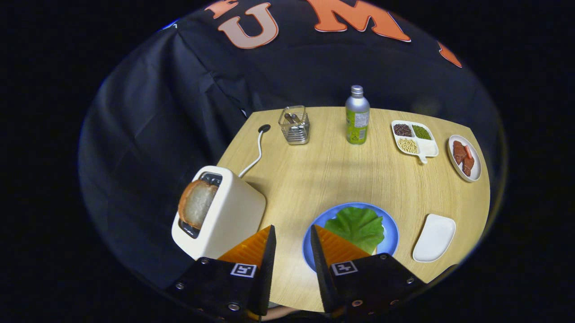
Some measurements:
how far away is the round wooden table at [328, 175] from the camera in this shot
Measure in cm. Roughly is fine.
39
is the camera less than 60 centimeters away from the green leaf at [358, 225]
yes
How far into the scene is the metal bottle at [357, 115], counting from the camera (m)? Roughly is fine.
0.31
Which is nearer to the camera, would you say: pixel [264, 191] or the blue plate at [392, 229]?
blue plate at [392, 229]
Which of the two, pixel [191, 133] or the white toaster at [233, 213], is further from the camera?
pixel [191, 133]
